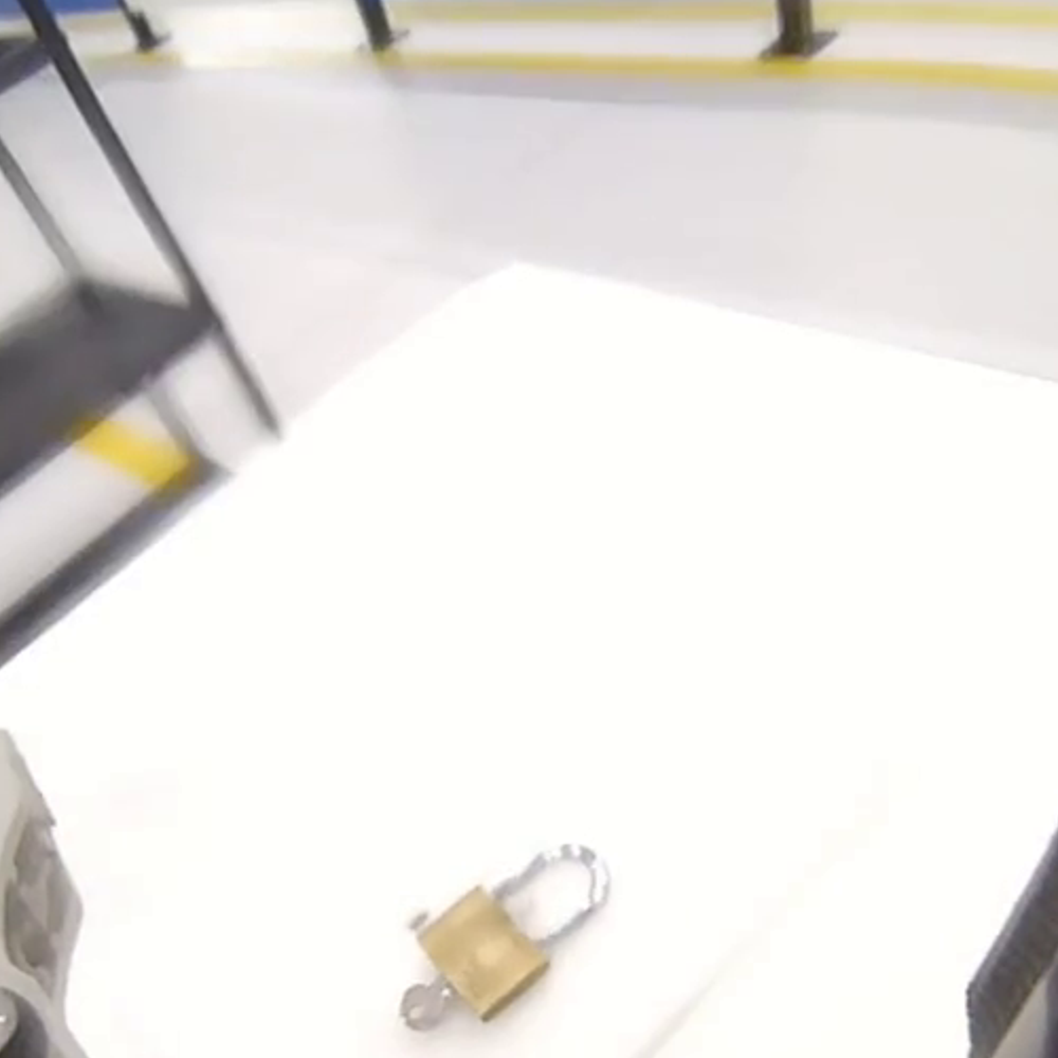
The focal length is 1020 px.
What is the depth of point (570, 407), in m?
0.613
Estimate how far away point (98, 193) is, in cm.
270.4
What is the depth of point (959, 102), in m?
1.894
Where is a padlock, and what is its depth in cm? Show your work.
Pixel: (485, 961)
Opposite edges: (407, 991), (608, 888)
Span in pixels = √((608 - 407)² + (991 - 888)²) = 226 px
Real span ≈ 8.9 cm
Depth = focal length × real span / span in pixels = 1020 × 8.9 / 226 = 40.2 cm
